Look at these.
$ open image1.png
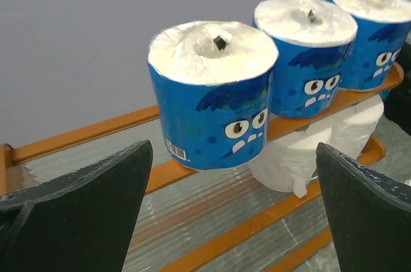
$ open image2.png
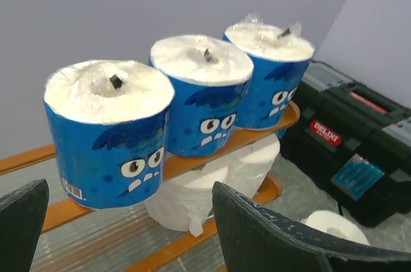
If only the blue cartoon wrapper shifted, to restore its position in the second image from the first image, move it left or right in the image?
left

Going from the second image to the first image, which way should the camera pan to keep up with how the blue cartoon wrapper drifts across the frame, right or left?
right

